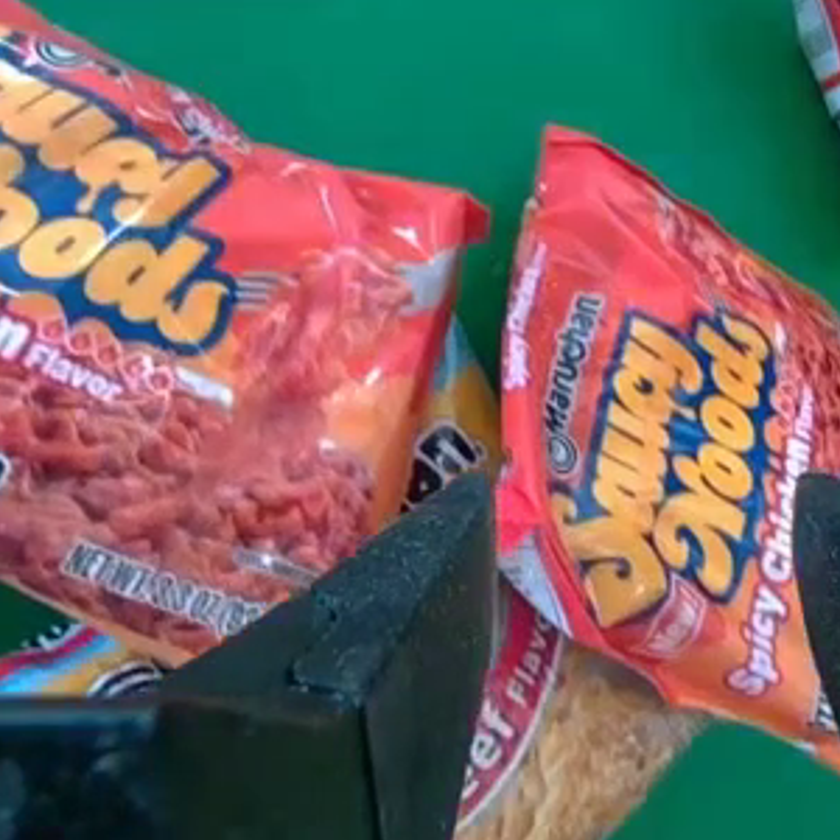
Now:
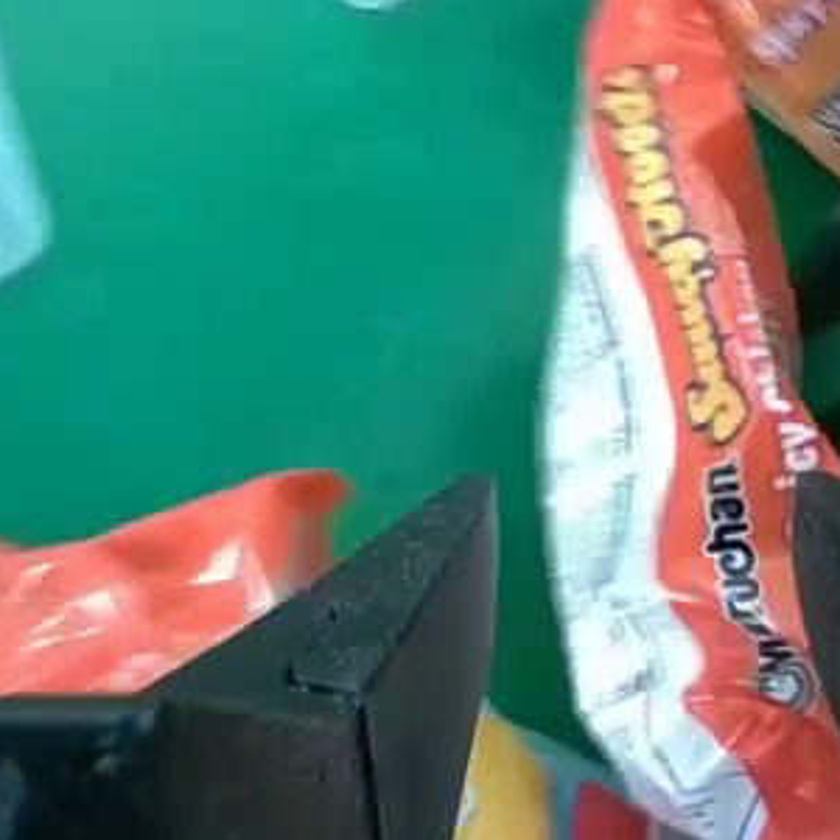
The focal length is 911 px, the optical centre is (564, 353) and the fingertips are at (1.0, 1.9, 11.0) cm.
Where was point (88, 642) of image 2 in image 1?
[316, 227]
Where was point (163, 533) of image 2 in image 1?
[379, 189]
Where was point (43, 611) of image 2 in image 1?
[294, 194]
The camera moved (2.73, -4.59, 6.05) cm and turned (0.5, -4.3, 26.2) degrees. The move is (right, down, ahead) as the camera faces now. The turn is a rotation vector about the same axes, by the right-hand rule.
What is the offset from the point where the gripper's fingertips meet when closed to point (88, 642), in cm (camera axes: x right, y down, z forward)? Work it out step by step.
Match in image 1: (316, 227)
Lens distortion: small
With the camera's turn undone = (316, 227) rotated by (-0.5, 4.3, -26.2) degrees = (358, 342)
Shift in y = 342 - 642 = -300 px
Pixels from centre = 342 - 353 = -11 px
Depth = (focal length · move down - pixels from centre · move ahead) / shift = (911 · (-4.59) - (-11) · 6.05) / (-300) = (-4181.49 - (-66.55)) / (-300) = -4114.94 / (-300) = 13.7 cm
Right of the camera ≈ -7.3 cm
Down from the camera ≈ 4.4 cm
Offset = (right, down, depth) - fingertips = (-7.3, 4.4, 13.7) - (1.0, 1.9, 11.0) = (-8.3, 2.5, 2.7) cm
Between the fingers? no
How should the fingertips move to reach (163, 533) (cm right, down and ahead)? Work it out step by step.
Match in image 1: (379, 189)
Lens distortion: small
With the camera's turn undone = (379, 189) rotated by (-0.5, 4.3, -26.2) degrees = (397, 281)
Shift in y = 281 - 533 = -252 px
Pixels from centre = 281 - 353 = -72 px
Depth = (focal length · move down - pixels from centre · move ahead) / shift = (911 · (-4.59) - (-72) · 6.05) / (-252) = (-4181.49 - (-435.6)) / (-252) = -3745.89 / (-252) = 14.9 cm
Right of the camera = (x - centre x) · depth / focal length = (163 - 564) · 14.9 / 911 = -6.6 cm
Down from the camera = (y - centre y) · depth / focal length = (533 - 353) · 14.9 / 911 = 2.9 cm
Offset = (right, down, depth) - fingertips = (-6.6, 2.9, 14.9) - (1.0, 1.9, 11.0) = (-7.6, 1.0, 3.9) cm
Between the fingers? no
